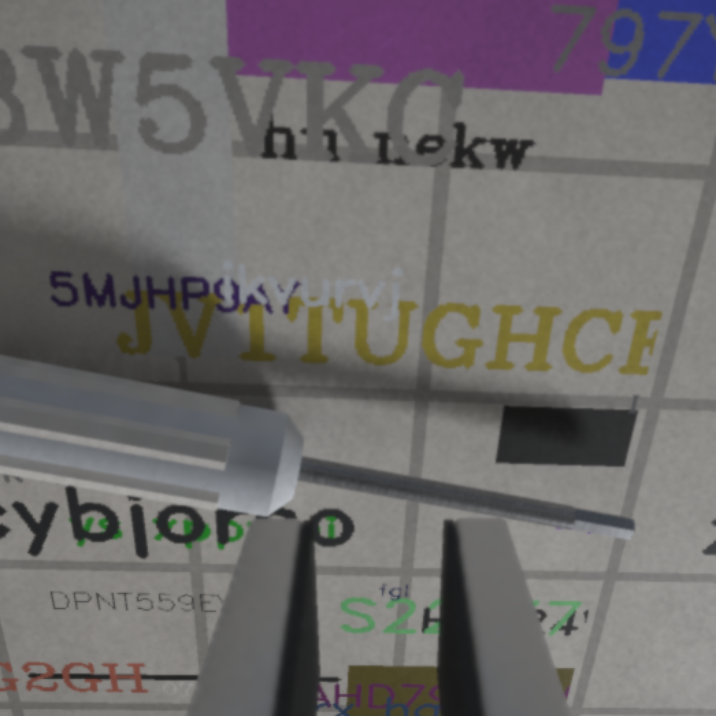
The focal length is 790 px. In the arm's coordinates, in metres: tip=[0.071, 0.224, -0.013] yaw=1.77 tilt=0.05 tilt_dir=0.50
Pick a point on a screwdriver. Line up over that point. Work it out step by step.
Screwdriver: at (158, 442)
Where the gripper would land: (374, 401)
Gap right in the image: about -0.028 m
Gap up in the image: about 0.004 m
Image right, in the arm's axes = (cos(yaw), sin(yaw)) = (cos(1.77), sin(1.77)) = (-0.198, 0.980)
Image up, in the arm's axes = (-sin(yaw), cos(yaw)) = (-0.980, -0.198)
Move = gap right * image right + gap up * image up = -0.028 * (-0.198, 0.980) + 0.004 * (-0.980, -0.198) = (0.002, -0.028) m
New position = tip + move = (0.071, 0.224) + (0.002, -0.028) = (0.073, 0.196) m
Distance to move = sqrt(0.002^2 + (-0.028)^2) = 0.028 m
Lined up before moving (within 0.02 m)? 0.028 >= 0.02, so no
